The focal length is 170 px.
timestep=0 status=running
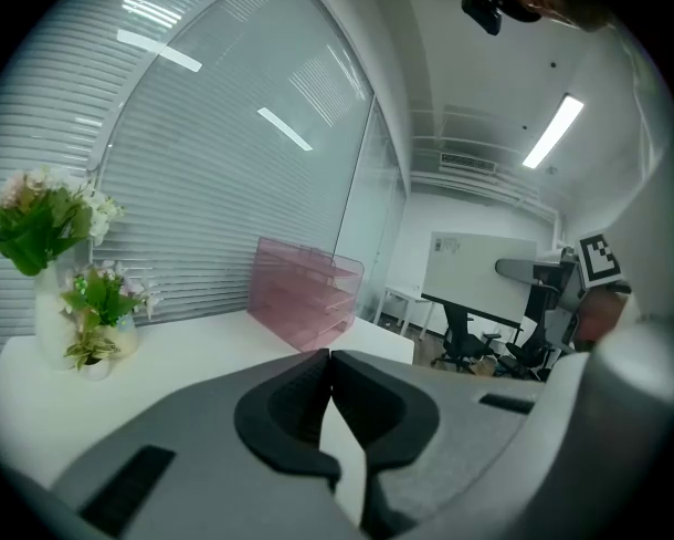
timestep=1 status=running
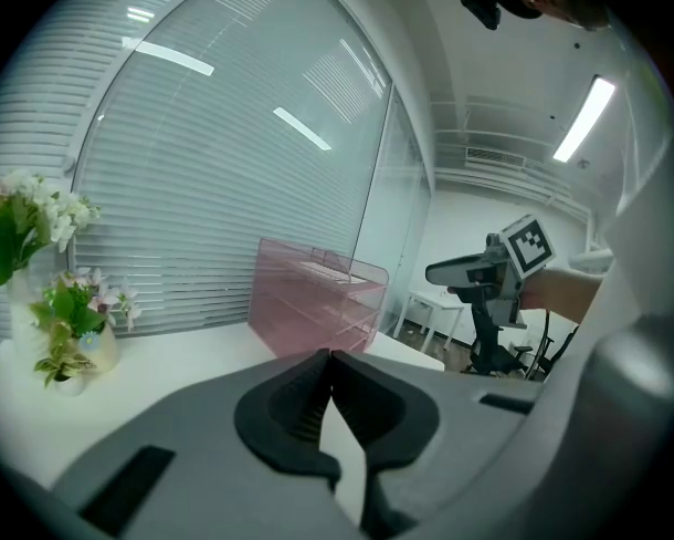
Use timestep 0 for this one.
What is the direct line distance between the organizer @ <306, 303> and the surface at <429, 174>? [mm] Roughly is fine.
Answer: approx. 3668 millimeters
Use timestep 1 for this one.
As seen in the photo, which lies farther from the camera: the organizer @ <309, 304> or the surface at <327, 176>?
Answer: the surface at <327, 176>
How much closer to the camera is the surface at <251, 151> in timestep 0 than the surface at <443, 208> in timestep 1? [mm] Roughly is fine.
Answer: 2524 millimeters
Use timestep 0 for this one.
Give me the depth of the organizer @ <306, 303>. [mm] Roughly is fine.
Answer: approx. 468 millimeters
